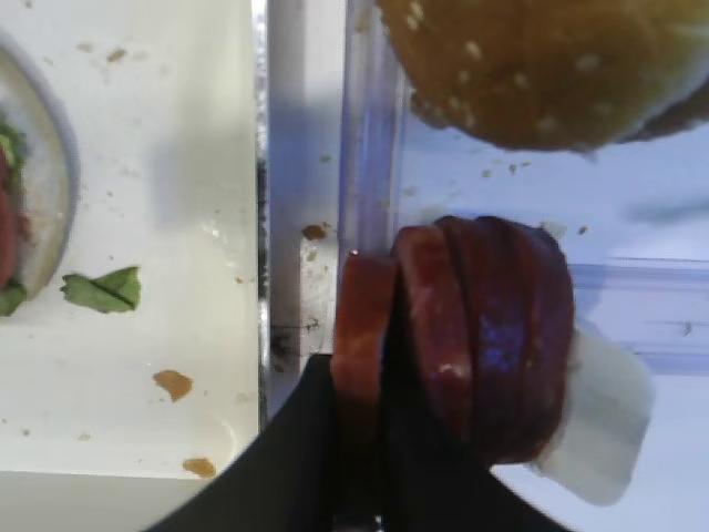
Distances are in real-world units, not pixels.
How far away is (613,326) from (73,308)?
0.17m

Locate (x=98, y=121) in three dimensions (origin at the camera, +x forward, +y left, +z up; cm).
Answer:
(14.7, 7.0, 3.4)

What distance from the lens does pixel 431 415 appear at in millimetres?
88

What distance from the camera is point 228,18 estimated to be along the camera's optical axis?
13.8 centimetres

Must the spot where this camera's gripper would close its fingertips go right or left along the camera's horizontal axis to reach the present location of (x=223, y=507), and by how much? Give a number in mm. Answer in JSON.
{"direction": "left", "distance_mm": 17}

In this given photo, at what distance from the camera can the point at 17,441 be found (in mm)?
183

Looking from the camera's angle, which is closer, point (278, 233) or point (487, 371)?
point (487, 371)

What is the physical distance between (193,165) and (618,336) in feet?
0.46

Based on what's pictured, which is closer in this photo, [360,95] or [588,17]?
[588,17]

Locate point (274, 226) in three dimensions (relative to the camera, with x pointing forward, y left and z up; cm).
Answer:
(16.0, 2.5, 0.7)

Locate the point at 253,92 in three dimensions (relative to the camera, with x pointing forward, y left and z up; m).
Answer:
(0.145, 0.028, 0.042)

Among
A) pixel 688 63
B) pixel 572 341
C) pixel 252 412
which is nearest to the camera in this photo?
pixel 688 63

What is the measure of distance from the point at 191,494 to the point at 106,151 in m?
0.11

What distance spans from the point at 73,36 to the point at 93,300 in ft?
0.24

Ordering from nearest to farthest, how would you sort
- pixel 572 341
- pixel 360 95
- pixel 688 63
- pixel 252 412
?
pixel 688 63 < pixel 252 412 < pixel 572 341 < pixel 360 95

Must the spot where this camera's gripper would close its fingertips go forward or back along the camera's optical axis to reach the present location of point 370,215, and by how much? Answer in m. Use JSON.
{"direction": "forward", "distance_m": 0.039}

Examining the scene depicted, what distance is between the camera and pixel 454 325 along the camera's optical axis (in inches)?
4.08

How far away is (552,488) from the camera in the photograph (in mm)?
70

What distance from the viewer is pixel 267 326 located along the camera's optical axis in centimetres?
14.7

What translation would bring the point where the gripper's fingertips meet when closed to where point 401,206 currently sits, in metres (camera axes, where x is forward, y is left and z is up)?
(0.039, -0.013, 0.045)

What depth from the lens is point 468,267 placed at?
0.364 feet

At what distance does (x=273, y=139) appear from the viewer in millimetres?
151

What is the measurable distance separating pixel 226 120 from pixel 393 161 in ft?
0.15

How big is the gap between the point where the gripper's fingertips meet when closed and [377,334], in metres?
0.03

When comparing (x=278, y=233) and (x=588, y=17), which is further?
(x=278, y=233)

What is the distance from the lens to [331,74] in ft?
0.48

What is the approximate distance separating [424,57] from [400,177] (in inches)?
2.51
